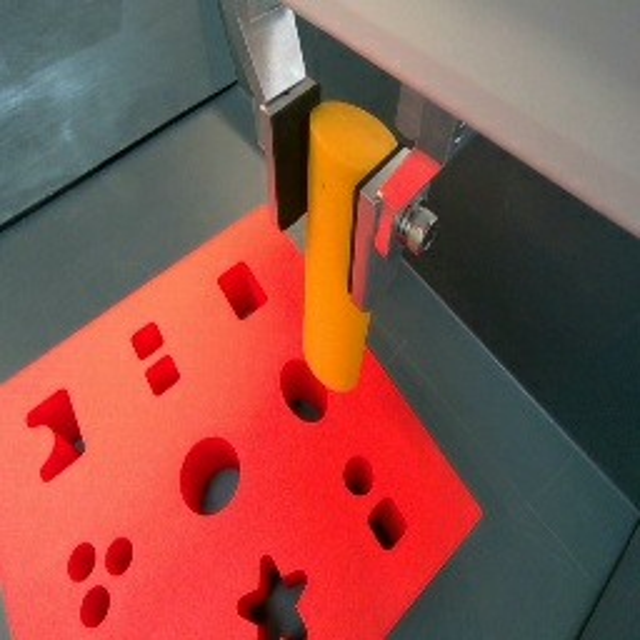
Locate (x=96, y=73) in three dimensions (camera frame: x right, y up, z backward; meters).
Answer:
(-0.223, 0.190, -0.397)

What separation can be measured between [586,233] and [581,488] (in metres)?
0.14

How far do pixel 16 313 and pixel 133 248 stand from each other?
0.343 feet

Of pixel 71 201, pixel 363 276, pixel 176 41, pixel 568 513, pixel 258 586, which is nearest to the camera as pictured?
pixel 363 276

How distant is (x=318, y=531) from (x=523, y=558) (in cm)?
14.5

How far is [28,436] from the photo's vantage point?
240 mm

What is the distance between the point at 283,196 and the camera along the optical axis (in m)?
0.15

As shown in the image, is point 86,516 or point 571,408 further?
point 571,408

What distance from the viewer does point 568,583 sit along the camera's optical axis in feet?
0.82

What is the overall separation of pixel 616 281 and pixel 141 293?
31.3 cm

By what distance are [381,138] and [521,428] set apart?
23.6 centimetres

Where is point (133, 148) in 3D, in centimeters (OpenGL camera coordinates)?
(-19.4, 13.9, -42.0)

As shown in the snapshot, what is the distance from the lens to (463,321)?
32.9 centimetres

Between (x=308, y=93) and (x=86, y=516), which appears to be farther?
(x=86, y=516)

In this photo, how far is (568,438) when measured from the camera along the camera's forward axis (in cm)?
28.9

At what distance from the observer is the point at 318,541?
216 mm

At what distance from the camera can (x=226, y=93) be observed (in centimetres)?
45.8

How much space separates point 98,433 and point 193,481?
0.06m

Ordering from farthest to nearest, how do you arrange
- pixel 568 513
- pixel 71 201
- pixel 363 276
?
pixel 71 201
pixel 568 513
pixel 363 276

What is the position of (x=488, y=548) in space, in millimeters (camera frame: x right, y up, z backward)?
(118, -115, -259)

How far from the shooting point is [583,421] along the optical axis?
0.911 feet

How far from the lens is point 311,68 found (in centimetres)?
38.0

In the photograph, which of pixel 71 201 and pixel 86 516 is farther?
pixel 71 201
